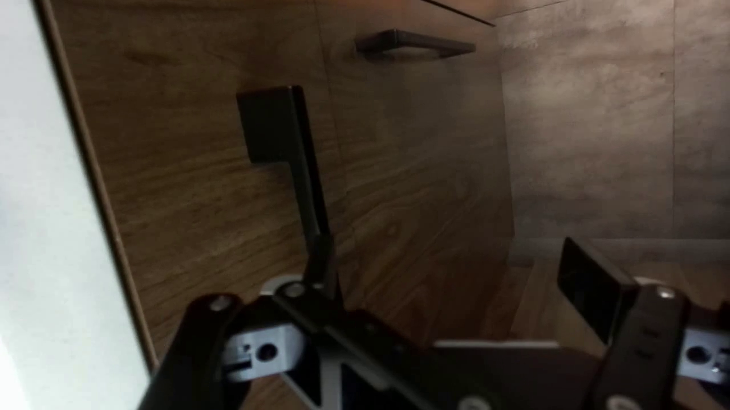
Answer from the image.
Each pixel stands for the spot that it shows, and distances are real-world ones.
1. How far from the spot at pixel (339, 44) is the spot at pixel (390, 117)? Answer in a sentence.
The segment joining the spot at pixel (390, 117) and the spot at pixel (339, 44) has a length of 8.6 cm.
2. How far from the spot at pixel (539, 369) is the spot at pixel (493, 302)? Answer in a sentence.
The segment joining the spot at pixel (493, 302) and the spot at pixel (539, 369) has a length of 62.7 cm.
3. How far from the spot at pixel (223, 323) is the spot at pixel (586, 193)? Answer in a sentence.
The segment joining the spot at pixel (586, 193) and the spot at pixel (223, 323) has a length of 86.5 cm.
4. How far away does the spot at pixel (493, 302) sit from the point where this was shot? Answer in a sentence.
The distance from the camera to the spot at pixel (493, 302) is 68.2 cm.
